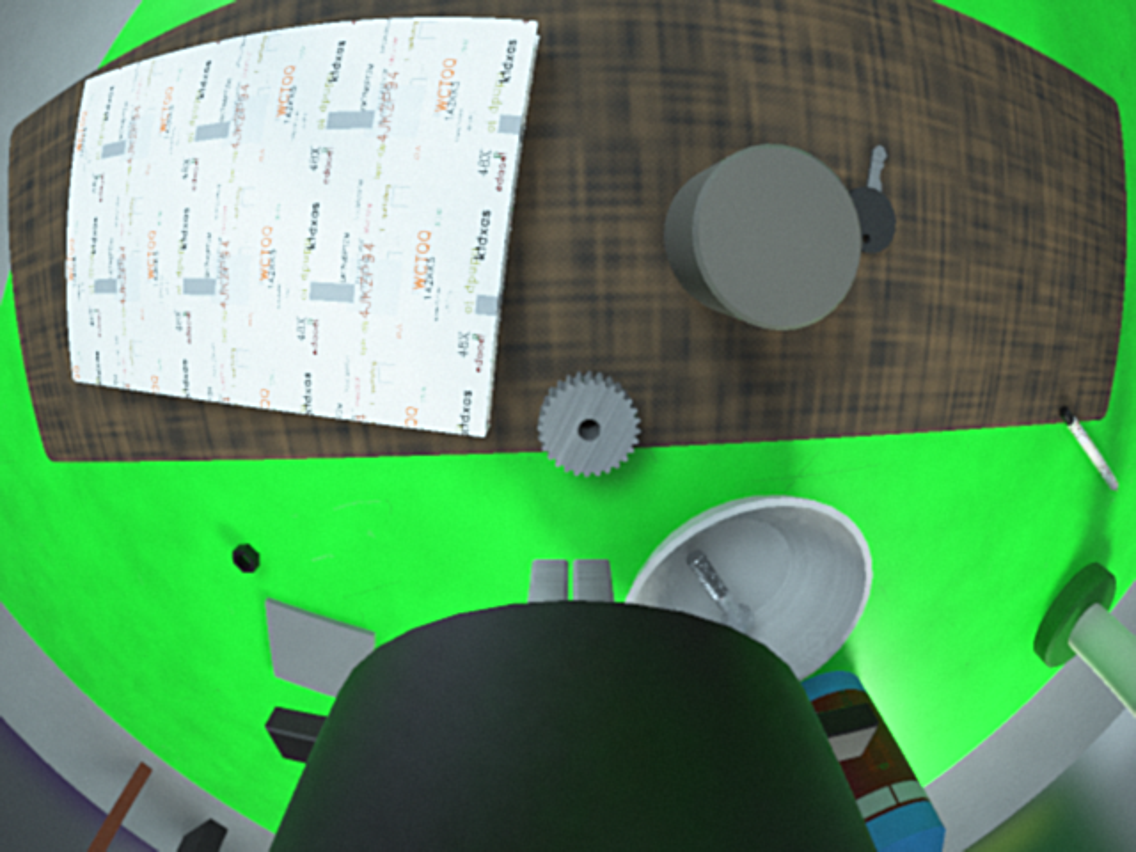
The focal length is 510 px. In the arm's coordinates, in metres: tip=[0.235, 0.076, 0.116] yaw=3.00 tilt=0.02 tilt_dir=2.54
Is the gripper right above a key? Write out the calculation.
Key: pixel (874, 208)
Spot straight below the gripper: (567, 470)
Offset right in the image ≈ 0.119 m
Offset up in the image ≈ 0.101 m
Image right, in the arm's axes = (cos(yaw), sin(yaw)) = (cos(3.00), sin(3.00)) = (-0.990, 0.141)
Image up, in the arm's axes = (-sin(yaw), cos(yaw)) = (-0.141, -0.990)
Move = offset right * image right + offset up * image up = 0.119 * (-0.990, 0.141) + 0.101 * (-0.141, -0.990) = (-0.132, -0.083) m
New position = tip + move = (0.235, 0.076) + (-0.132, -0.083) = (0.103, -0.007) m
Distance to move = sqrt((-0.132)^2 + (-0.083)^2) = 0.156 m
Lined up (within 0.02 m)? 0.156 >= 0.02, so no
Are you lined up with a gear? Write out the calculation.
Gear: pixel (590, 441)
Spot straight below the gripper: (567, 470)
Offset right in the image ≈ 0.007 m
Offset up in the image ≈ 0.011 m
Image right, in the arm's axes = (cos(yaw), sin(yaw)) = (cos(3.00), sin(3.00)) = (-0.990, 0.141)
Image up, in the arm's axes = (-sin(yaw), cos(yaw)) = (-0.141, -0.990)
Move = offset right * image right + offset up * image up = 0.007 * (-0.990, 0.141) + 0.011 * (-0.141, -0.990) = (-0.008, -0.010) m
New position = tip + move = (0.235, 0.076) + (-0.008, -0.010) = (0.227, 0.066) m
Distance to move = sqrt((-0.008)^2 + (-0.010)^2) = 0.013 m
Lined up (within 0.02 m)? 0.013 < 0.02, so yes
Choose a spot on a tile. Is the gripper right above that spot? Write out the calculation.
Tile: pixel (315, 646)
Spot straight below the gripper: (567, 470)
Offset right in the image ≈ -0.131 m
Offset up in the image ≈ -0.104 m
Image right, in the arm's axes = (cos(yaw), sin(yaw)) = (cos(3.00), sin(3.00)) = (-0.990, 0.141)
Image up, in the arm's axes = (-sin(yaw), cos(yaw)) = (-0.141, -0.990)
Move = offset right * image right + offset up * image up = -0.131 * (-0.990, 0.141) + (-0.104) * (-0.141, -0.990) = (0.144, 0.084) m
New position = tip + move = (0.235, 0.076) + (0.144, 0.084) = (0.379, 0.160) m
Distance to move = sqrt(0.144^2 + 0.084^2) = 0.167 m
Lined up (within 0.02 m)? 0.167 >= 0.02, so no
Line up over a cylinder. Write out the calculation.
Cylinder: pixel (765, 236)
Spot straight below the gripper: (567, 470)
Offset right in the image ≈ 0.055 m
Offset up in the image ≈ 0.082 m
Image right, in the arm's axes = (cos(yaw), sin(yaw)) = (cos(3.00), sin(3.00)) = (-0.990, 0.141)
Image up, in the arm's axes = (-sin(yaw), cos(yaw)) = (-0.141, -0.990)
Move = offset right * image right + offset up * image up = 0.055 * (-0.990, 0.141) + 0.082 * (-0.141, -0.990) = (-0.066, -0.073) m
New position = tip + move = (0.235, 0.076) + (-0.066, -0.073) = (0.169, 0.003) m
Distance to move = sqrt((-0.066)^2 + (-0.073)^2) = 0.098 m
Lined up to begin with (within 0.02 m)? 0.098 >= 0.02, so no
